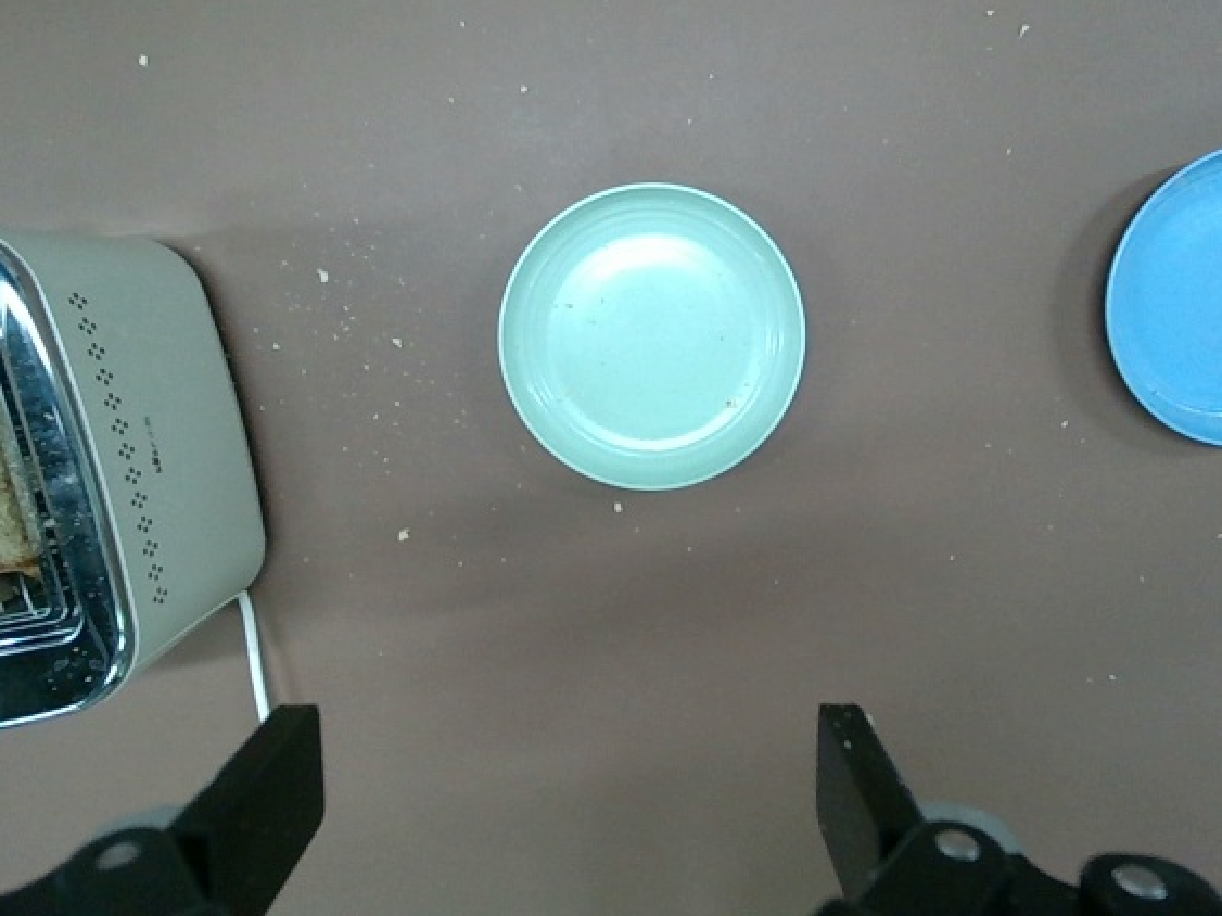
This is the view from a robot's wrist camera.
To get the toaster centred in the shot as soon as possible, should the camera turn left or right? Answer: Left.
If the toaster were pushed a little toward the right edge of the frame, would it get farther from the centre? Answer: No.
